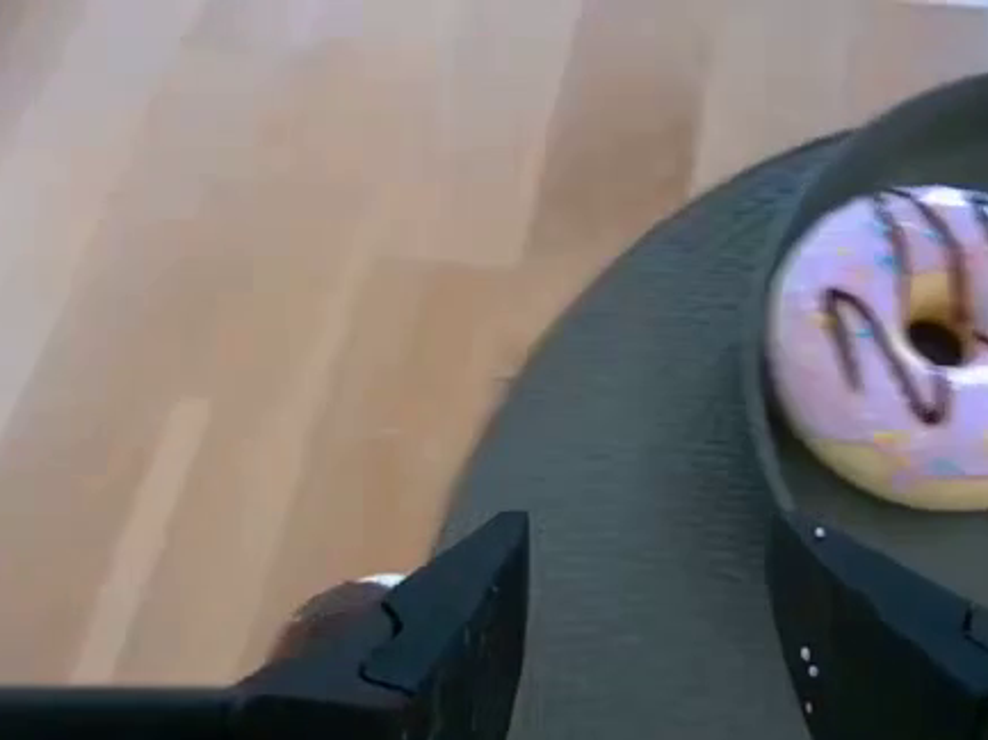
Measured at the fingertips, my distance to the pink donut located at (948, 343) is 10.7 centimetres.
